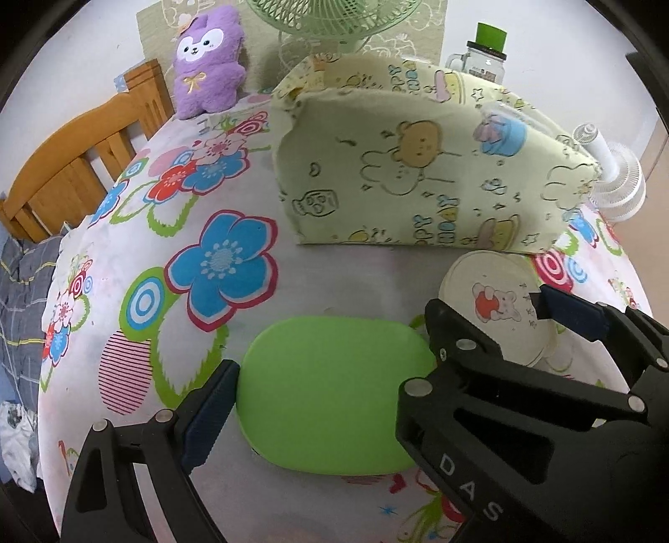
How far is the flat green lid-like case @ x=330, y=393 from where the picture was taken, in millimeters? Leave out the unit.
101

Estimate depth: pixel x=187, y=102. Measure in millimeters. Leave out the unit.
285

camera to pixel x=414, y=304 distance pls
Measure in millimeters. Leave out the unit.
145

